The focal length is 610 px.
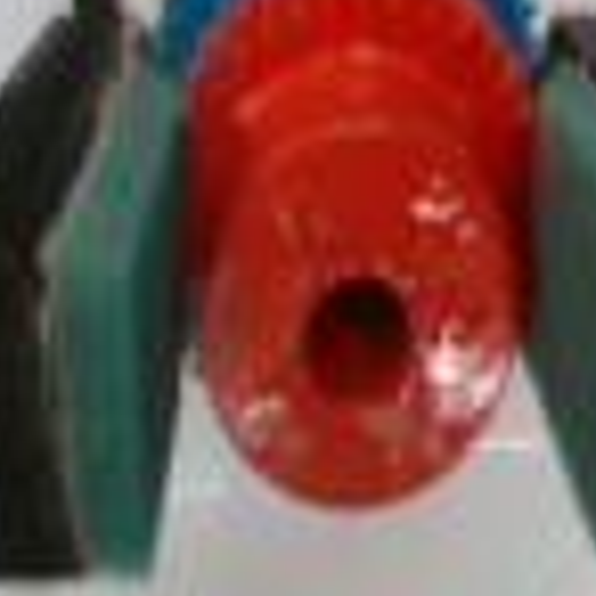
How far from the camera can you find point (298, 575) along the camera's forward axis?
408mm

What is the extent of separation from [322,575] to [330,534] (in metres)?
0.036

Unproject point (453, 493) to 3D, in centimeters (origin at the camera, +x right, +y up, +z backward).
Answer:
(10.3, -13.0, -38.8)

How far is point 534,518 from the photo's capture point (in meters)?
0.393

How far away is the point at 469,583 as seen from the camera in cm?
40.9

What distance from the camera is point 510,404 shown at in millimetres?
372

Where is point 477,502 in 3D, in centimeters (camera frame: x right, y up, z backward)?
(12.1, -13.7, -38.9)

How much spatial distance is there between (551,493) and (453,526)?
72 millimetres

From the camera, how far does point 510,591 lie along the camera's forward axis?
0.411 metres

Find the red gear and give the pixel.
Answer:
(338, 273)

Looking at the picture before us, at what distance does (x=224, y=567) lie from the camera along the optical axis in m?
0.409

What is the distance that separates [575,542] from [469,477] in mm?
108

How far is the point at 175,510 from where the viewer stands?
396mm

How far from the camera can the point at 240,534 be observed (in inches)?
15.69

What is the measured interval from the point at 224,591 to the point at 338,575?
0.280ft
